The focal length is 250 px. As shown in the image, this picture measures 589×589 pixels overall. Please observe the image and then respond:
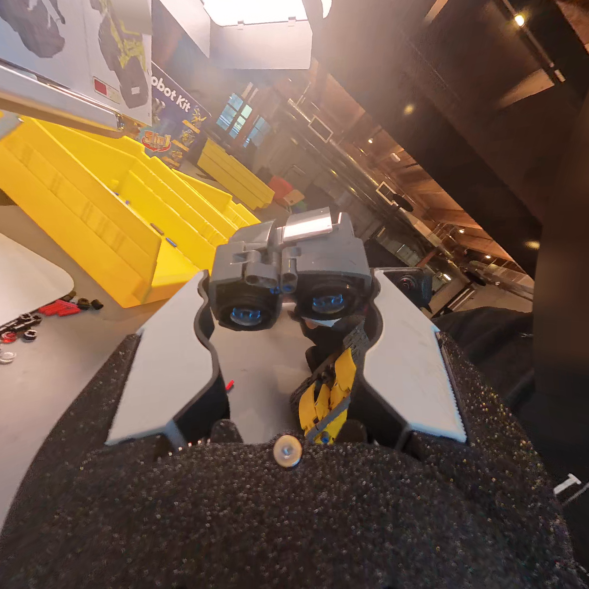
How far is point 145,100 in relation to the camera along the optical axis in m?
0.245

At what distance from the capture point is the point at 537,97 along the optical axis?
9.021 ft

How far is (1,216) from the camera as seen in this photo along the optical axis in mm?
260

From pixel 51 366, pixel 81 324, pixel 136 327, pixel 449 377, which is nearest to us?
pixel 449 377

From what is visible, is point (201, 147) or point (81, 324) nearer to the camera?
point (81, 324)

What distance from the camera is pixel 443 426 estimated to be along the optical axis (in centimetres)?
6.1

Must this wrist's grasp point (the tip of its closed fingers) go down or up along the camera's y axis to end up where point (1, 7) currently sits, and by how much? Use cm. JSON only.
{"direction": "up", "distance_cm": 11.7}

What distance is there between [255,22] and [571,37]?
2.997 metres

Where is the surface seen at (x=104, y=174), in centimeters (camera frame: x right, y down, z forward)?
(-32.7, -20.7, 42.4)

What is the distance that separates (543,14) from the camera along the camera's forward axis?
188.3 centimetres

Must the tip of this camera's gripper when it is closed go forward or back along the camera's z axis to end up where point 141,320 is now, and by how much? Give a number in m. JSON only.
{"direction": "forward", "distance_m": 0.125}

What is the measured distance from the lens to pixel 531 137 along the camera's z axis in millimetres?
3157

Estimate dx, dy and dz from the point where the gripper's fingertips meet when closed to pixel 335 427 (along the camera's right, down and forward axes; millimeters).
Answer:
(41, 146, 91)

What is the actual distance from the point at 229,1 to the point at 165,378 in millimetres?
701

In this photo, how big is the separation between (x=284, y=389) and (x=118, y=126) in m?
0.335

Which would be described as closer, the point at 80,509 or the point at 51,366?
the point at 80,509

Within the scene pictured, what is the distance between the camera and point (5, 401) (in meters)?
0.157

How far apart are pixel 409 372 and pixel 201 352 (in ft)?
0.215

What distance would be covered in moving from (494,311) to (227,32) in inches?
29.52

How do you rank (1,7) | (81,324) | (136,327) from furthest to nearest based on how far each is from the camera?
(136,327) > (81,324) > (1,7)

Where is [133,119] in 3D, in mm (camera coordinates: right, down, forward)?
(-152, -165, 233)

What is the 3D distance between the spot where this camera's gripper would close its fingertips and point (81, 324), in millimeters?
215

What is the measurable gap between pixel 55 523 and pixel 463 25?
4217 millimetres

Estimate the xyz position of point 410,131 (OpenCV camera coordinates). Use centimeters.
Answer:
(162.8, -227.6, 345.6)

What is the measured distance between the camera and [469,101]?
315.9cm

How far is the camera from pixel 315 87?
449.7 cm

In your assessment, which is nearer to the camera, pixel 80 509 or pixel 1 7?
pixel 80 509
